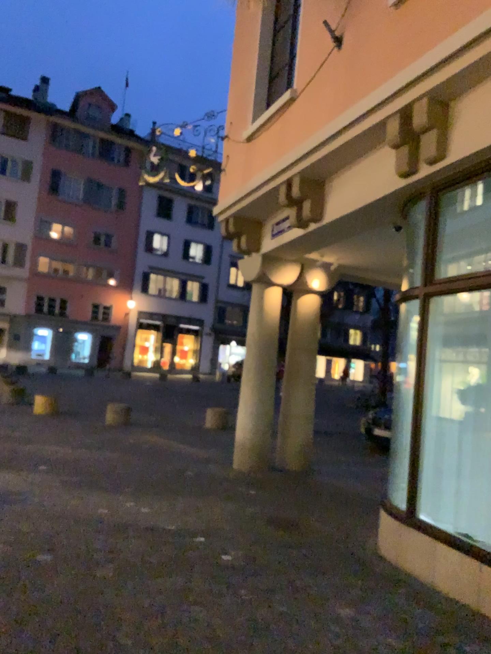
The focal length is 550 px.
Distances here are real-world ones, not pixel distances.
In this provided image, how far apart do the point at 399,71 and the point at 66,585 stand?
406cm

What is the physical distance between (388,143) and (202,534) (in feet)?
11.2

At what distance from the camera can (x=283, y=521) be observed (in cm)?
487

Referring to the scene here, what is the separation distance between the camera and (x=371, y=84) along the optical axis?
177 inches

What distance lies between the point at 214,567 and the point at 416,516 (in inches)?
61.9

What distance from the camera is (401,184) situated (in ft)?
14.3

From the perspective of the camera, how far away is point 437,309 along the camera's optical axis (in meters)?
4.04

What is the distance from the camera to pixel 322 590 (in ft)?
11.2

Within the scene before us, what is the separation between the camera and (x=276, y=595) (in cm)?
324

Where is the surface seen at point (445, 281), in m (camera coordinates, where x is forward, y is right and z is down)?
(3.98, 1.45, -0.28)

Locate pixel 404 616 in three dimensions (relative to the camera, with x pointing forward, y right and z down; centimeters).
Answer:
(314, 91, 170)

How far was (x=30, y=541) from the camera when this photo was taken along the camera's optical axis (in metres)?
3.78

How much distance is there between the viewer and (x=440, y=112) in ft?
12.8

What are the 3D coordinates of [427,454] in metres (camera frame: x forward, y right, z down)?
(4.06, 1.35, 1.00)

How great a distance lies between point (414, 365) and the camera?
13.7ft

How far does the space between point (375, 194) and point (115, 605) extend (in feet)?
12.1
